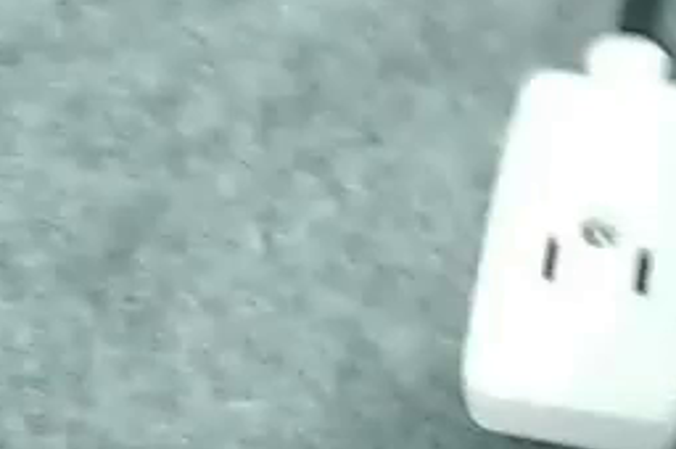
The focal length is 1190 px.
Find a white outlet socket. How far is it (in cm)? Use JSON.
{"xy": [595, 270], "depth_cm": 15.3}
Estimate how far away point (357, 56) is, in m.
0.188
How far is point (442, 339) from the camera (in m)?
0.178
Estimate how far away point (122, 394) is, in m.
0.184
